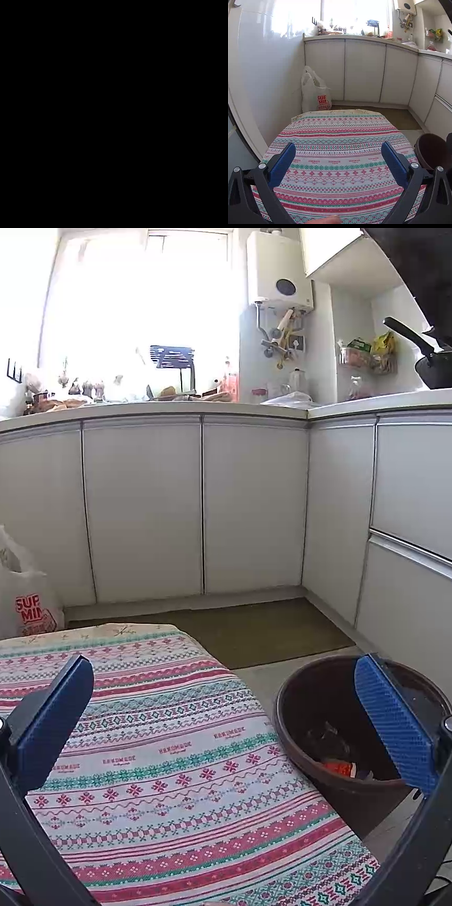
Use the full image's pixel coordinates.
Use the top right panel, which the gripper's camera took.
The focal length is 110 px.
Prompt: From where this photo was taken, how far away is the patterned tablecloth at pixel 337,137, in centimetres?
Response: About 44.1 cm.

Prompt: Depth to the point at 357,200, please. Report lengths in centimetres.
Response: About 21.9 cm.

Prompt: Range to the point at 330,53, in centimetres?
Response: About 90.3 cm.

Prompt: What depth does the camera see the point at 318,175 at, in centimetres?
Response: About 29.2 cm.

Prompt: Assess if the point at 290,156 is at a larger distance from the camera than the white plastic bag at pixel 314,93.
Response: Nope.

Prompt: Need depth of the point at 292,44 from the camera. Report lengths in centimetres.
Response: About 64.2 cm.

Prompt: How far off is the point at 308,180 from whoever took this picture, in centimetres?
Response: About 27.0 cm.

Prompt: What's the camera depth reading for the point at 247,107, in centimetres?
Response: About 25.1 cm.

